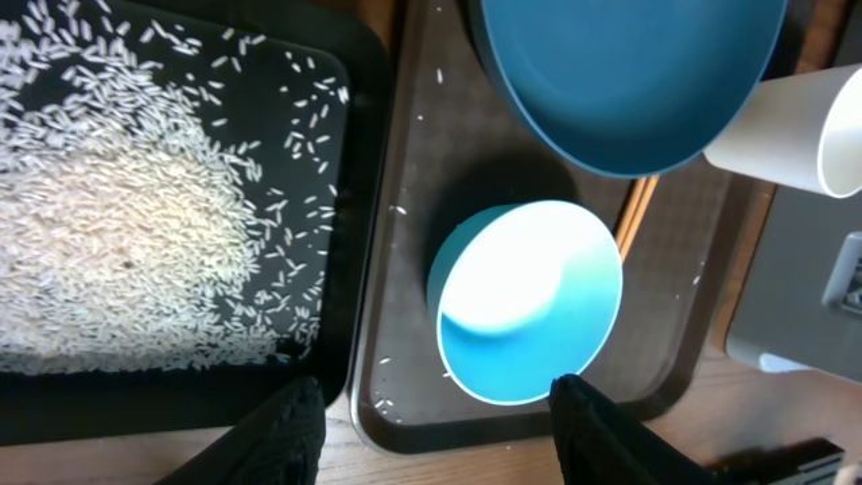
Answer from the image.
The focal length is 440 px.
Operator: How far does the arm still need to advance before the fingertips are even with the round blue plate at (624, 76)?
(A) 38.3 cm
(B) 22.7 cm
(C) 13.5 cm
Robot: (B)
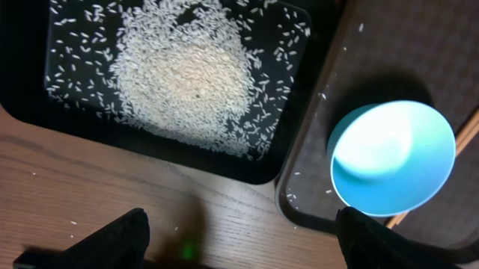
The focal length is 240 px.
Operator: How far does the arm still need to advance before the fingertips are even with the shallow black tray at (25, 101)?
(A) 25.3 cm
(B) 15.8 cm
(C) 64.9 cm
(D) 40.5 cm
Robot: (B)
